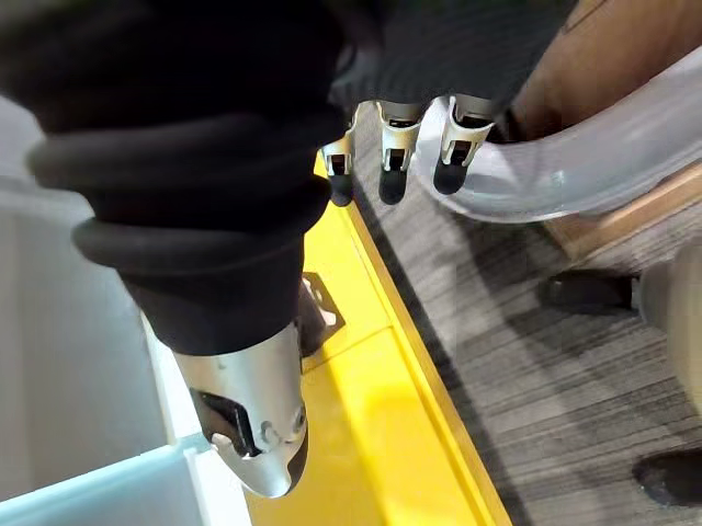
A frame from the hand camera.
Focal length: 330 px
* **3D dist the spot at pixel column 694, row 459 to the spot at pixel column 542, row 310 (inches):** 11
* **3D dist the spot at pixel column 160, row 468 to the spot at pixel column 545, row 249 (inches):** 41
* **3D dist the spot at pixel column 509, row 425 to the spot at pixel column 578, row 344 (inches):** 7
* **distance from camera to the spot at pixel column 545, row 249 (inches):** 22
* **depth at the spot at pixel column 509, row 425 (inches):** 23
* **the spot at pixel column 160, row 468 observed depth (inches):** 35
